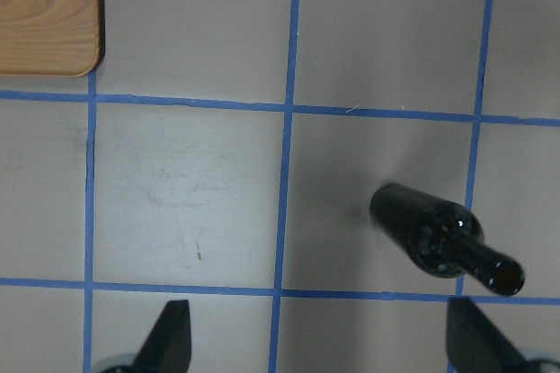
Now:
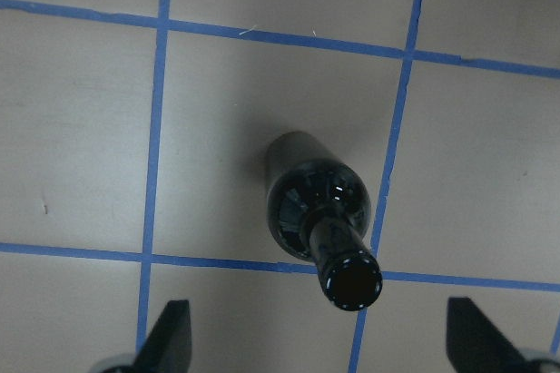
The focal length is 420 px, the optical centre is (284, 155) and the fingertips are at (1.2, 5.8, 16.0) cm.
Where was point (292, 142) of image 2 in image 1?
[396, 192]
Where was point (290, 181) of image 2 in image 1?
[423, 220]
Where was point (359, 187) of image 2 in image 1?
[474, 218]
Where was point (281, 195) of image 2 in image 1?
[418, 230]
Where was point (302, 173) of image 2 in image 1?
[430, 214]
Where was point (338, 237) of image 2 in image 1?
[483, 249]
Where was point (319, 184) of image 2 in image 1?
[444, 220]
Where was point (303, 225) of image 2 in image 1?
[447, 247]
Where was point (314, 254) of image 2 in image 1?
[467, 264]
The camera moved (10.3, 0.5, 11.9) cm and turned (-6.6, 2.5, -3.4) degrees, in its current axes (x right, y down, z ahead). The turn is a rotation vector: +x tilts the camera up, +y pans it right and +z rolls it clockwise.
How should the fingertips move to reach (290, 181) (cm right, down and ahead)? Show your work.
Match in image 1: (423, 220)
Lens distortion: small
With the camera's turn undone = (423, 220) rotated by (6.6, -2.5, 3.4) degrees = (399, 178)
Shift in x = 399 − 290 = 109 px
Pixels from centre = 399 − 284 = 115 px
Depth = (focal length × move right − pixels from centre × move ahead) ÷ shift = (420 × 10.3 − 115 × 11.9) ÷ 109 = (4326 − 1368.5) ÷ 109 = 2957.5 ÷ 109 = 27.1 cm
Right of the camera = (x − centre x) × depth ÷ focal length = (290 − 284) × 27.1 ÷ 420 = 0.4 cm
Down from the camera = (y − centre y) × depth ÷ focal length = (181 − 155) × 27.1 ÷ 420 = 1.7 cm
From the fingertips = (right, down, depth) − fingertips = (0.4, 1.7, 27.1) − (1.2, 5.8, 16.0) = (-0.8, -4.1, 11.1) cm
Between the fingers? no
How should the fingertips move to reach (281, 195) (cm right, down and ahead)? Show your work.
Match in image 1: (418, 230)
Lens distortion: small
With the camera's turn undone = (418, 230) rotated by (6.6, -2.5, 3.4) degrees = (393, 187)
Shift in x = 393 − 281 = 112 px
Pixels from centre = 393 − 284 = 109 px
Depth = (focal length × move right − pixels from centre × move ahead) ÷ shift = (420 × 10.3 − 109 × 11.9) ÷ 112 = (4326 − 1297.1) ÷ 112 = 3028.9 ÷ 112 = 27.0 cm
Right of the camera = (x − centre x) × depth ÷ focal length = (281 − 284) × 27.0 ÷ 420 = -0.2 cm
Down from the camera = (y − centre y) × depth ÷ focal length = (195 − 155) × 27.0 ÷ 420 = 2.6 cm
From the fingertips = (right, down, depth) − fingertips = (-0.2, 2.6, 27.0) − (1.2, 5.8, 16.0) = (-1.4, -3.2, 11.0) cm
Between the fingers? no
